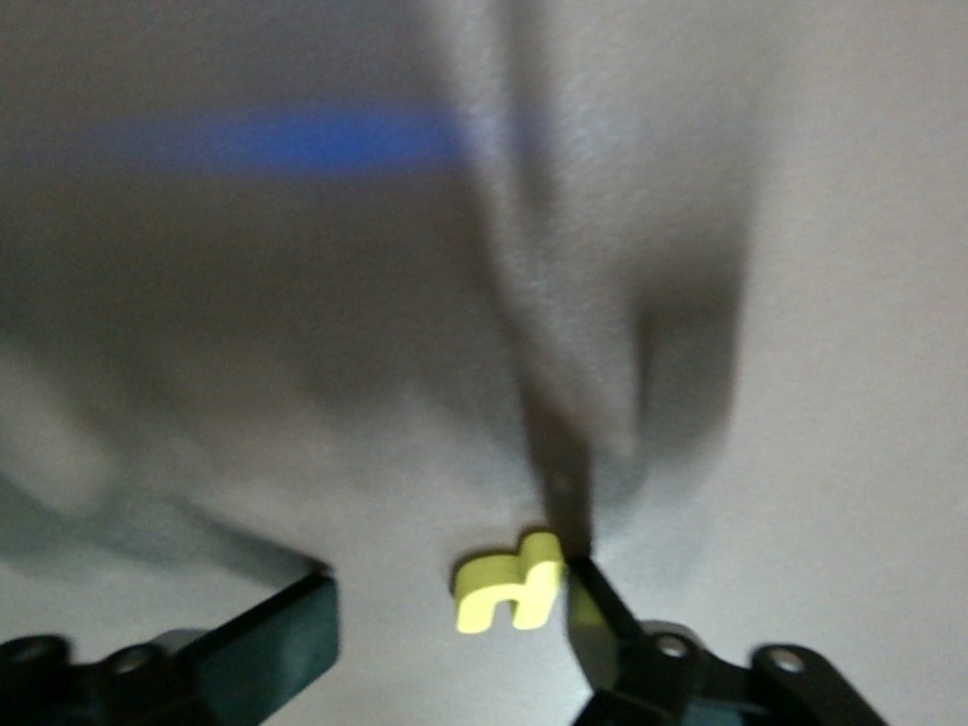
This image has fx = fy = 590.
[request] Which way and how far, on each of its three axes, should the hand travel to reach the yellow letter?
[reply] Right: 1.9 centimeters; up: 1.7 centimeters; back: 2.9 centimeters
